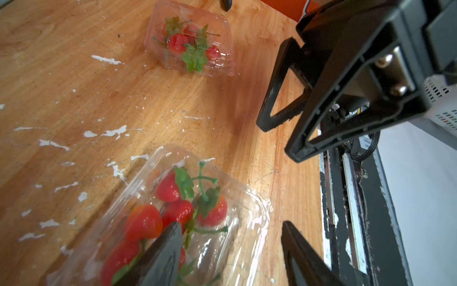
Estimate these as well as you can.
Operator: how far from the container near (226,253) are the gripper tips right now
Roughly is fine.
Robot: 6 centimetres.
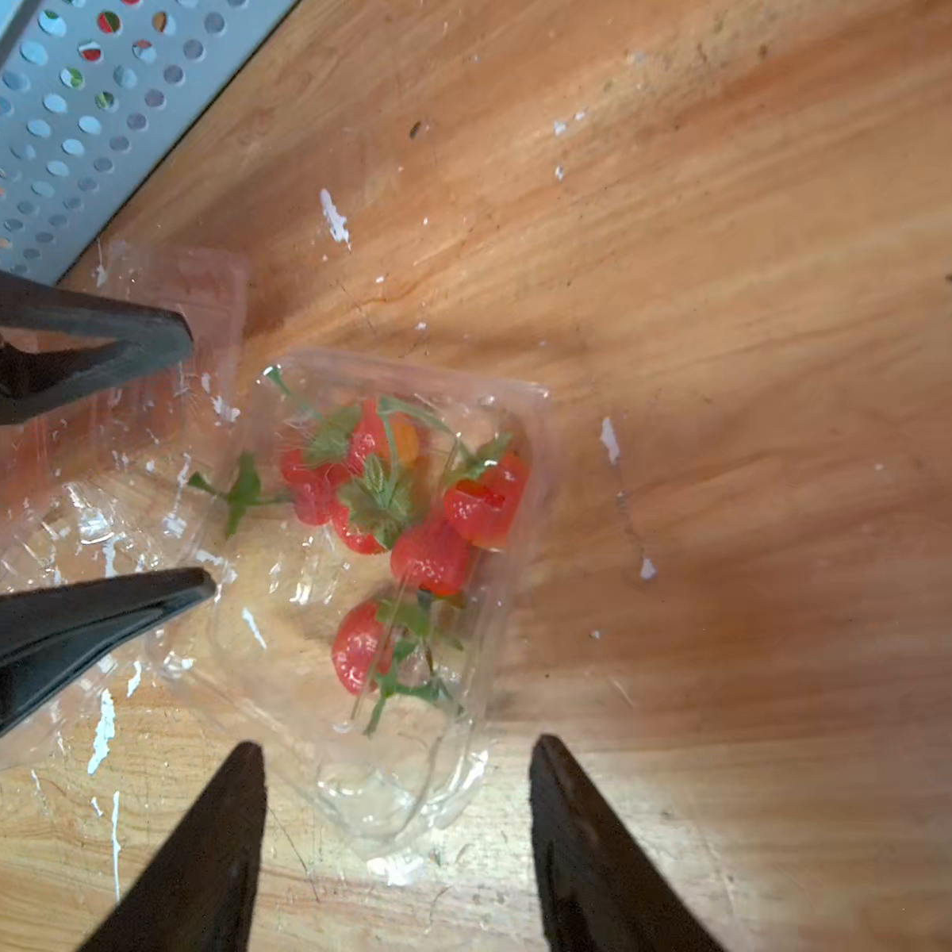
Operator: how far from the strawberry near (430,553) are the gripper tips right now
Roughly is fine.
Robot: 7 centimetres.
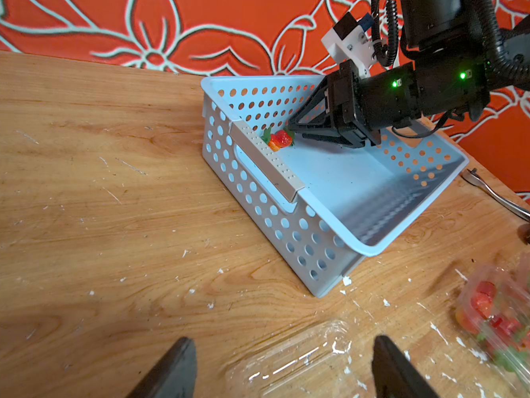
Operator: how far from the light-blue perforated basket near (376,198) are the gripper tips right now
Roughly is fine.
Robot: 30 centimetres.
